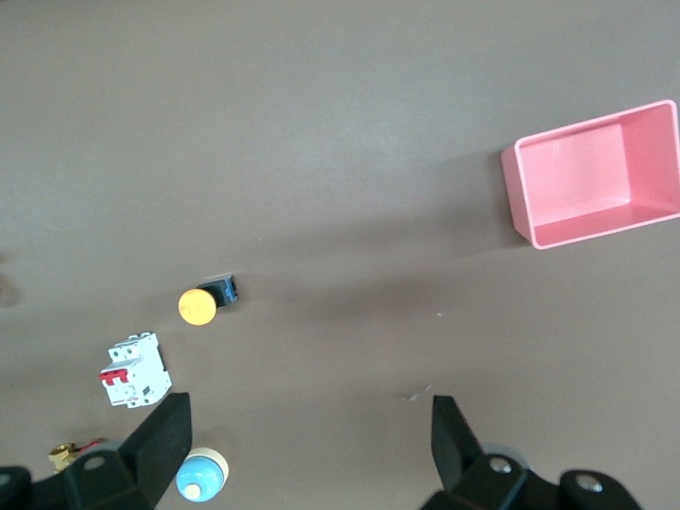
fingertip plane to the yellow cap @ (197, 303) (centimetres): 26.1
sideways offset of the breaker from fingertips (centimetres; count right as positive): -22.1
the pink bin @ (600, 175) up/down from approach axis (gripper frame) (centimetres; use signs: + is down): -11.5
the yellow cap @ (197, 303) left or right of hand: left
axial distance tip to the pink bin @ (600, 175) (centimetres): 29.5
